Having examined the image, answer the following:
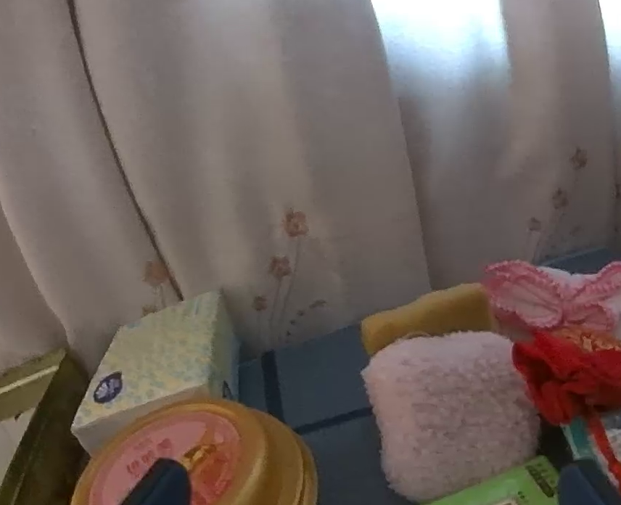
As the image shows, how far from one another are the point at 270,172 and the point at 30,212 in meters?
0.176

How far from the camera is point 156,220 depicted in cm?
30.8

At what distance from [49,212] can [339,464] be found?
0.256m

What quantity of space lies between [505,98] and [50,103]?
317 millimetres

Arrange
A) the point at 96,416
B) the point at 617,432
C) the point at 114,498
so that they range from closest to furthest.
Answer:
the point at 617,432, the point at 114,498, the point at 96,416

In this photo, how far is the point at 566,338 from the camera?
159 mm

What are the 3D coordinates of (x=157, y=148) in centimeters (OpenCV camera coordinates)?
(-10.4, -7.3, 28.7)

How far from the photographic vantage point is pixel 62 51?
24.7cm

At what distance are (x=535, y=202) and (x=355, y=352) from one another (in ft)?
0.611

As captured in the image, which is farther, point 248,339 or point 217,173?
point 248,339

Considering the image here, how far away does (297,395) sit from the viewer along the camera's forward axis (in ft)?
0.882

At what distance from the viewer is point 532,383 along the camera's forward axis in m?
0.134

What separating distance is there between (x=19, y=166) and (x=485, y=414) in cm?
32.1

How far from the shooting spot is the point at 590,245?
34.1 cm

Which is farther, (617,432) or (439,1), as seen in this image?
(439,1)

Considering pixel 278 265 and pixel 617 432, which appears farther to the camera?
pixel 278 265

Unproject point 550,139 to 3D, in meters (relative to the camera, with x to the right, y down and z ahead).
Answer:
(0.178, -0.094, 0.300)

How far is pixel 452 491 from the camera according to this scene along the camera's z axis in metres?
0.145

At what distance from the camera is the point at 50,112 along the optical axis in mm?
258

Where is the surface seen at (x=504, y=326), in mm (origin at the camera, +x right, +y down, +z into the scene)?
(112, 41, 239)

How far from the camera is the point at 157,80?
0.268m

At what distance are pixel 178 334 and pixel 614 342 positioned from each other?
25.0 centimetres

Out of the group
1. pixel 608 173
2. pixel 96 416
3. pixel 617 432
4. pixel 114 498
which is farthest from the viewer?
pixel 608 173
